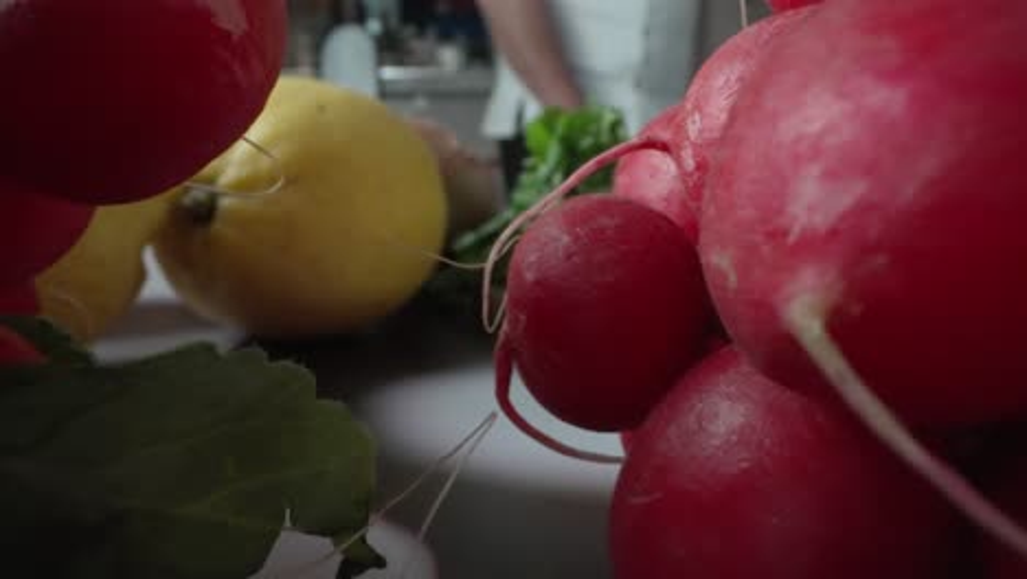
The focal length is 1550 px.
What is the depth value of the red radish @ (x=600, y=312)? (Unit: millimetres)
202 millimetres
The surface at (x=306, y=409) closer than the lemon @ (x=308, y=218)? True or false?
true
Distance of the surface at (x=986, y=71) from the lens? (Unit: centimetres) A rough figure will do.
16 centimetres
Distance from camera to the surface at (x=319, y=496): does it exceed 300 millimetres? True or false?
false
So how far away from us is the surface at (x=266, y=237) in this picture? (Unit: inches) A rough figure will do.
12 inches
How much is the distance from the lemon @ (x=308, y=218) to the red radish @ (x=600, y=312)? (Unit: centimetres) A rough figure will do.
13 centimetres
